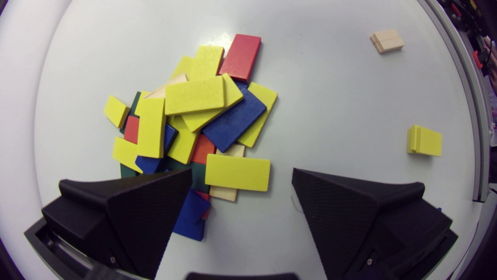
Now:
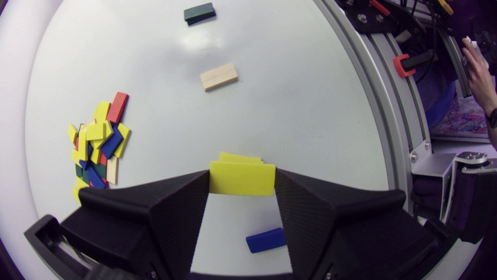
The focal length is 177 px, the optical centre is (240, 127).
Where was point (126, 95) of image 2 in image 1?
[259, 41]
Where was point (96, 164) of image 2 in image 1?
[185, 163]
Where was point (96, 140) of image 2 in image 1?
[196, 113]
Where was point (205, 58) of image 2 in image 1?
[364, 18]
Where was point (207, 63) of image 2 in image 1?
[368, 23]
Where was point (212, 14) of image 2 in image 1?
out of view
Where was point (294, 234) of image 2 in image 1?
on the gripper
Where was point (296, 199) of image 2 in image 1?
on the gripper
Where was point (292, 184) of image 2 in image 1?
on the gripper
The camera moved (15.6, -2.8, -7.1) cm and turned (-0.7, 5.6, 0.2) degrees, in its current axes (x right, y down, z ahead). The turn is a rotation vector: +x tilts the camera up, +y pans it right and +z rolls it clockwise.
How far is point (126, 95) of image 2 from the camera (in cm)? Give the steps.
Same point in image 1: (259, 41)
Lens distortion: too large to triangulate
Depth ≈ 19.8 cm
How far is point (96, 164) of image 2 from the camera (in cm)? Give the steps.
Same point in image 1: (185, 163)
Lens distortion: too large to triangulate
Depth ≈ 18.7 cm
